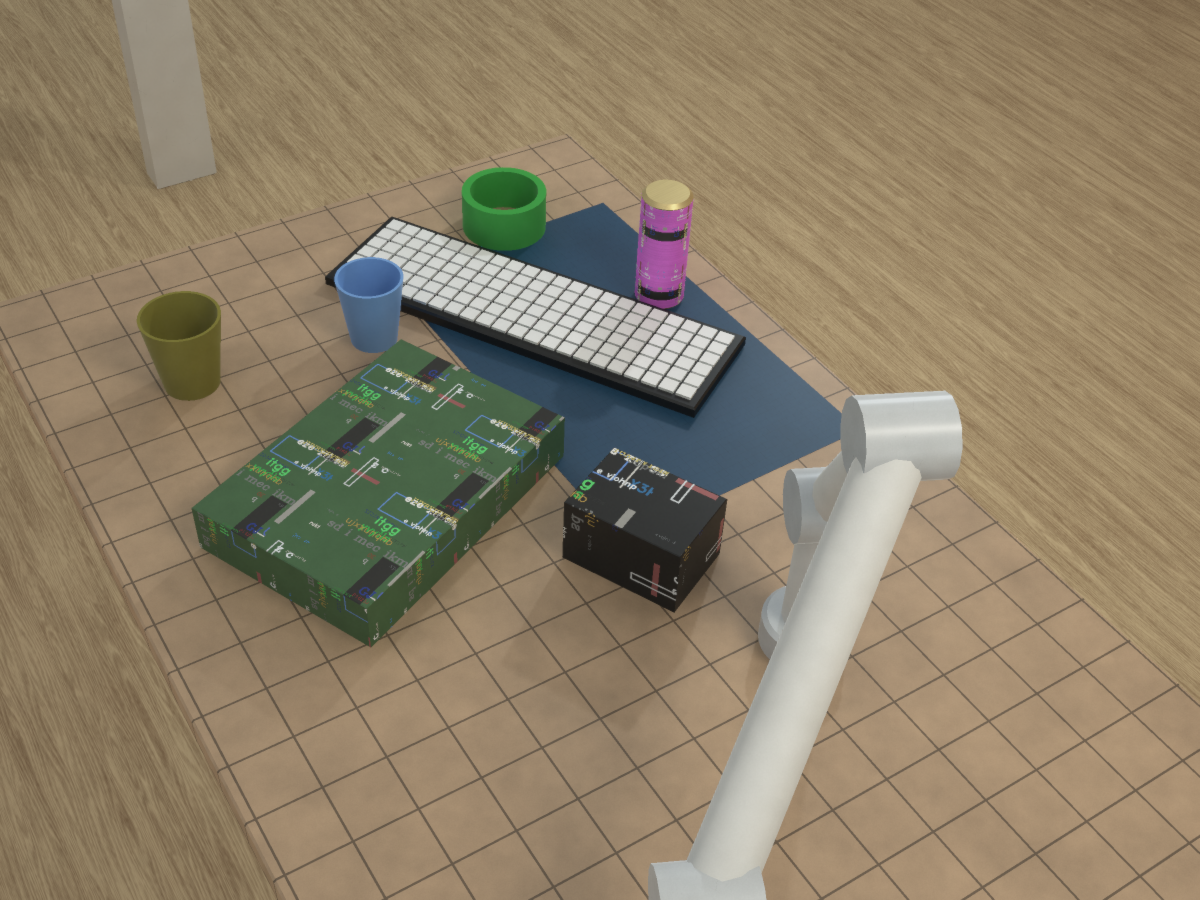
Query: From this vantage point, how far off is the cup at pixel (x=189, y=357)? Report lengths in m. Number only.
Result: 1.37
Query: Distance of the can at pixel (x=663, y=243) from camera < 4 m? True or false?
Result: True.
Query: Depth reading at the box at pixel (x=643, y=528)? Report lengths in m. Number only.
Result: 1.22
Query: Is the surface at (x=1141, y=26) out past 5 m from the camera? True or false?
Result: False.
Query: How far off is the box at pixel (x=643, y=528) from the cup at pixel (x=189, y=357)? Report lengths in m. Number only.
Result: 0.48
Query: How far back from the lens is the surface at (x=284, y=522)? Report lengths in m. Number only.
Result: 1.23
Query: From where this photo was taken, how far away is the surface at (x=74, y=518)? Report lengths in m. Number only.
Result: 2.47
